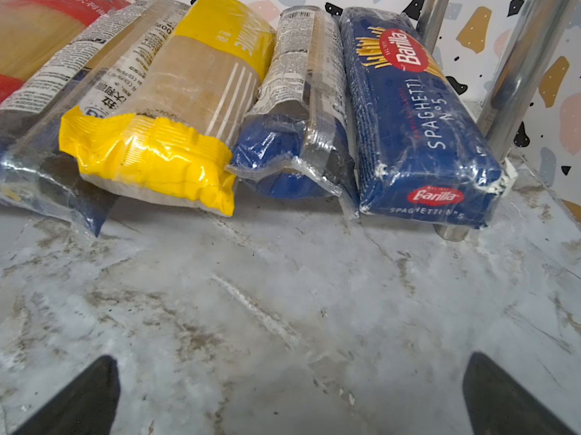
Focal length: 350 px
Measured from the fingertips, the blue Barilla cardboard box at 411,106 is 0.153 meters away.
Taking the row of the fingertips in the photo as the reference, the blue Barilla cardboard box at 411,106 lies above it.
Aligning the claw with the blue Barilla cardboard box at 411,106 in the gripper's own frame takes 0.071 meters to the right and 0.029 meters up.
